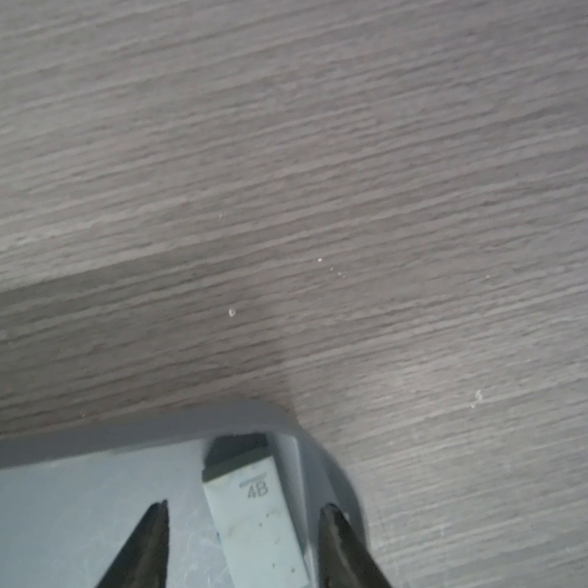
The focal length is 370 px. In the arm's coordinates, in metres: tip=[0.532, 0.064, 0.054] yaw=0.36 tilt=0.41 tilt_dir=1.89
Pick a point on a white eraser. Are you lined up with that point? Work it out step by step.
White eraser: at (244, 494)
Spot straight below the gripper: (252, 482)
Error right in the image ≈ -0.002 m
Error up in the image ≈ -0.003 m
Image right, in the arm's axes = (cos(yaw), sin(yaw)) = (cos(0.36), sin(0.36)) = (0.936, 0.352)
Image up, in the arm's axes = (-sin(yaw), cos(yaw)) = (-0.352, 0.936)
Move = error right × image right + error up × image up = -0.002 × (0.936, 0.352) + (-0.003) × (-0.352, 0.936) = (-0.001, -0.004) m
Goal = tip + move = (0.532, 0.064) + (-0.001, -0.004) = (0.531, 0.060) m
Distance to move = √((-0.001)² + (-0.004)²) = 0.004 m
Lined up (within 0.02 m)? 0.004 < 0.02, so yes
